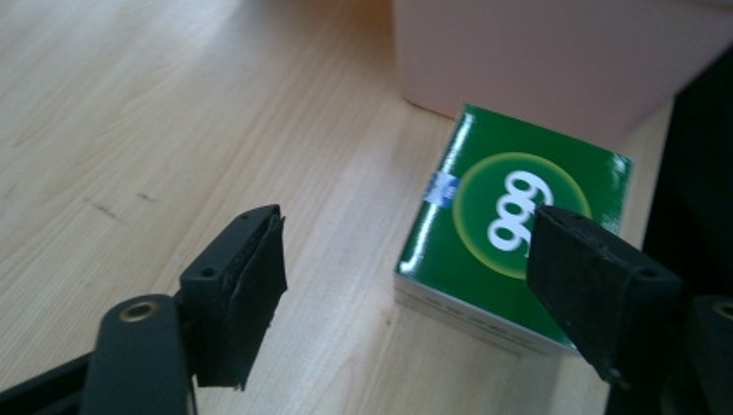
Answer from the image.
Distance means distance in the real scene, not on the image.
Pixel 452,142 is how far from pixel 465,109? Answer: 0.018 m
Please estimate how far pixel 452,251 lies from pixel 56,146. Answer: 0.301 m
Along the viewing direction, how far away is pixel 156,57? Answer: 0.302 m
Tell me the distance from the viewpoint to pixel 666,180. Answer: 0.252 m
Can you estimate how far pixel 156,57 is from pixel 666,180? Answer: 0.391 m
